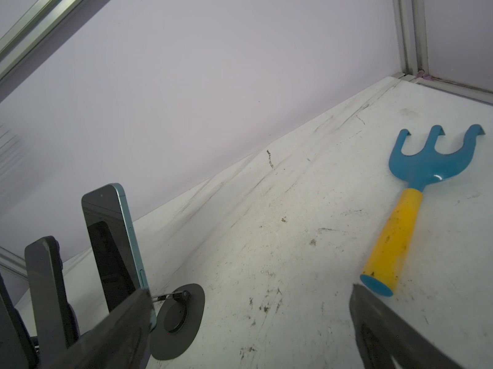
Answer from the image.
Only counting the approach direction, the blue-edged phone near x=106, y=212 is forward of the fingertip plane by 12 cm.
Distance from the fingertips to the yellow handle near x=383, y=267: 14 cm.
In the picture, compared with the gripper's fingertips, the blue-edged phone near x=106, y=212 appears higher.
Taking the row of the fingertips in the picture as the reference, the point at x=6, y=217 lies above it.
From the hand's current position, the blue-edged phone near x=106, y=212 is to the left.
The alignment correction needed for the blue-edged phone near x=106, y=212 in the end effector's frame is 15 cm left and 4 cm down.
